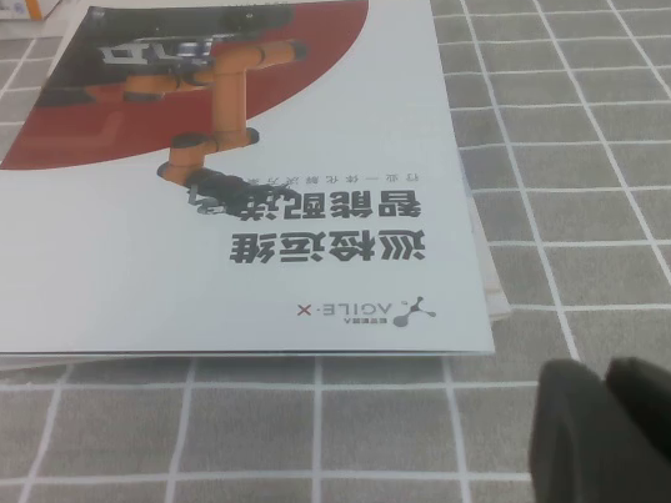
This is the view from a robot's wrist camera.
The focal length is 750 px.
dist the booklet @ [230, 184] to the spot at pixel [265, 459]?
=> 12.9 centimeters
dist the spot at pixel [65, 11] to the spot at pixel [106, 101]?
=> 14.7 centimeters
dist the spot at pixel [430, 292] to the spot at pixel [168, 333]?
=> 9.6 centimeters
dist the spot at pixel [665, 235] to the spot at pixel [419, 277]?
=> 12.4 centimeters
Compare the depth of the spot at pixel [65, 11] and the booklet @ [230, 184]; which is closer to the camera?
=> the booklet @ [230, 184]
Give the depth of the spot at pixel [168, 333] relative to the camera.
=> 26.7 centimeters
